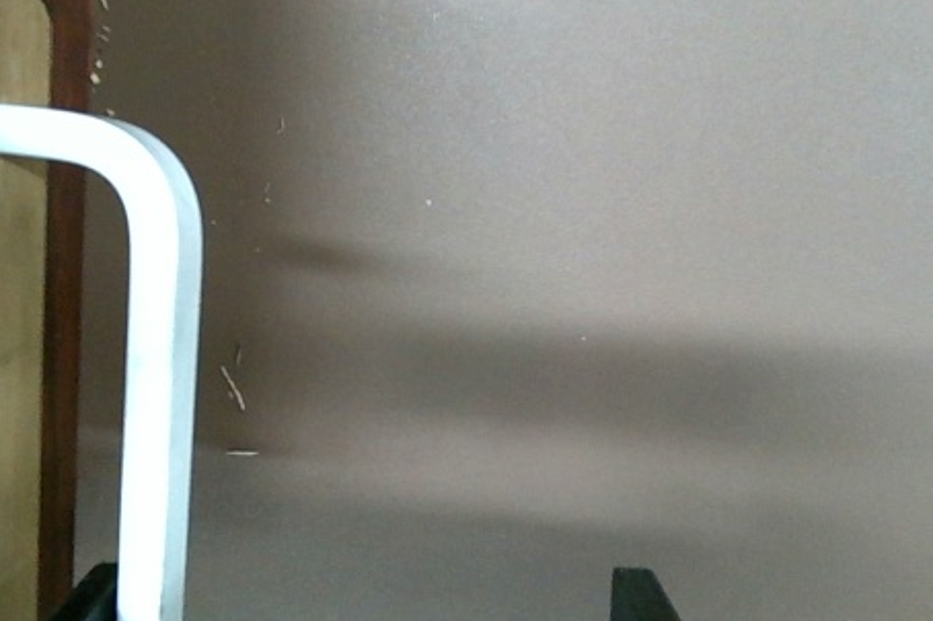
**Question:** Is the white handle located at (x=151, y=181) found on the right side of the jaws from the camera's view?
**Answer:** No.

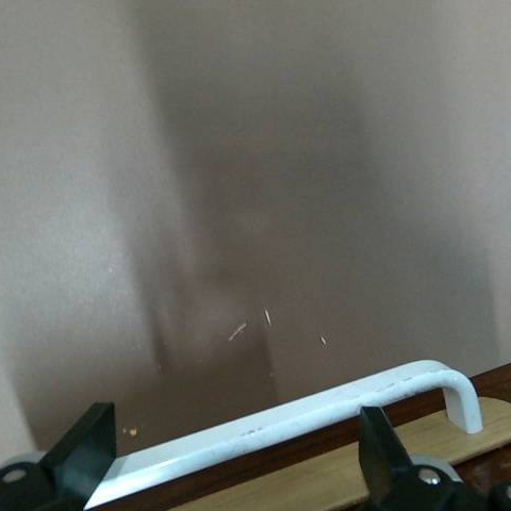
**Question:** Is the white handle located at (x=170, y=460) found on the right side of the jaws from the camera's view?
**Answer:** No.

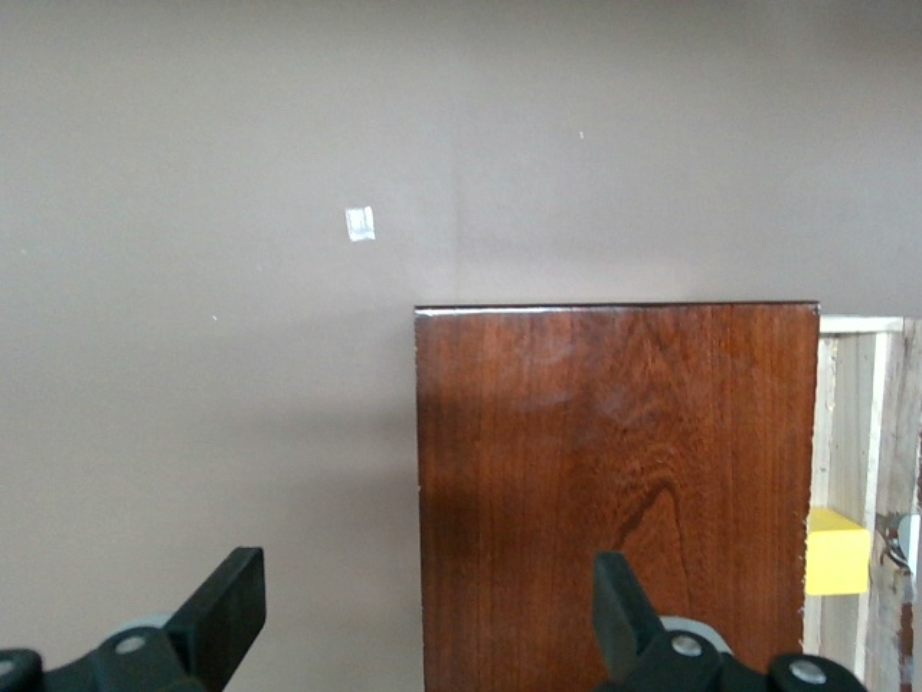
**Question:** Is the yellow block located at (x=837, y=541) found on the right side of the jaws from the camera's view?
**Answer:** Yes.

